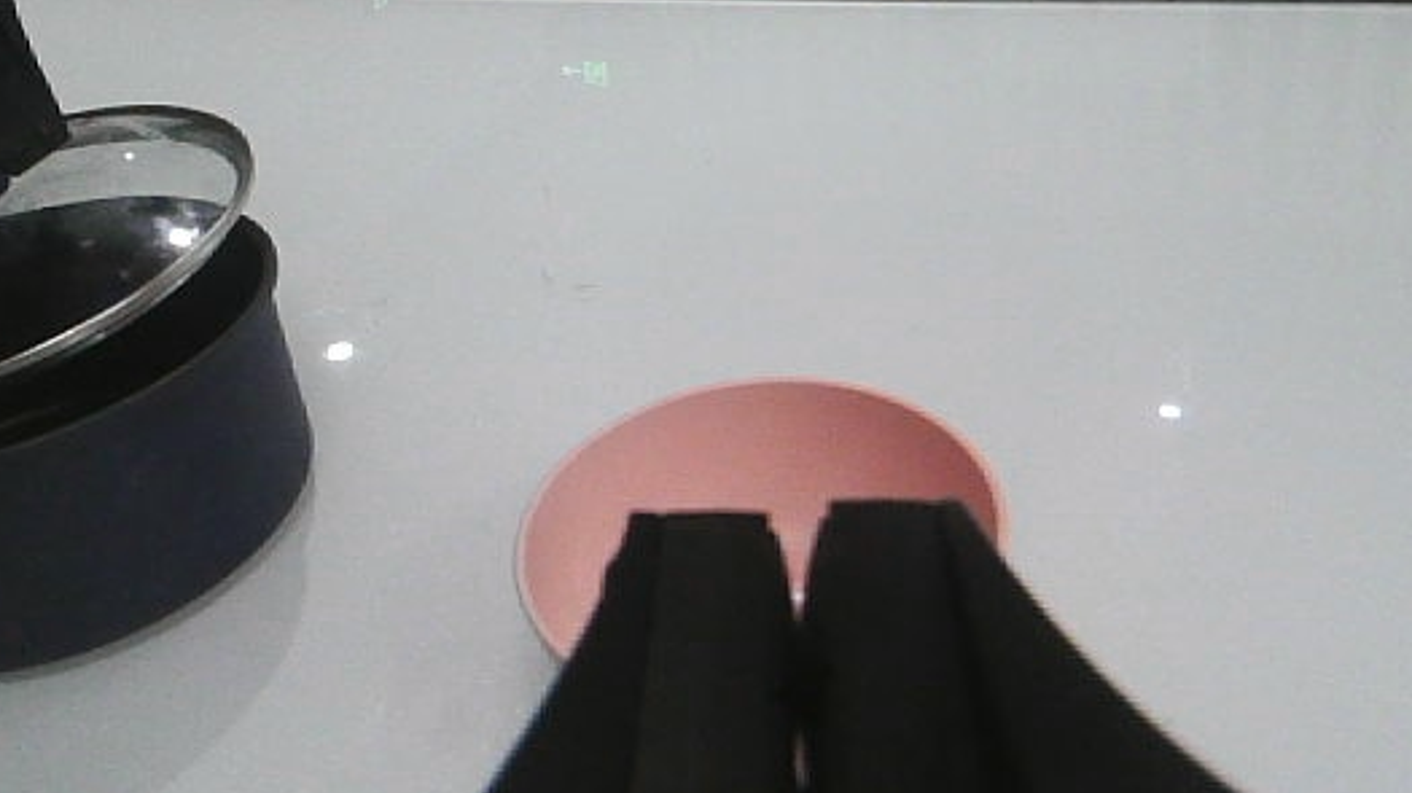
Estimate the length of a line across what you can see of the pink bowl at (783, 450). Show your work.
Physical size ≈ 13.7 cm
Edges: (516, 548), (967, 445)
Apparent size = √((967 − 516)² + (548 − 445)²) = 463 px
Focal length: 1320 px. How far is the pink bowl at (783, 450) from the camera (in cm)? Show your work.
Depth = focal length × physical size ÷ apparent size = 1320 × 13.7 ÷ 463 = 39.1 cm
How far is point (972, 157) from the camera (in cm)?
69.3
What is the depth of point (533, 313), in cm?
59.2
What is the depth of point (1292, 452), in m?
0.469
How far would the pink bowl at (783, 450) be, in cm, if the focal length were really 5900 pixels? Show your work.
Depth = focal length × physical size ÷ apparent size = 5900 × 13.7 ÷ 463 = 174.6 cm
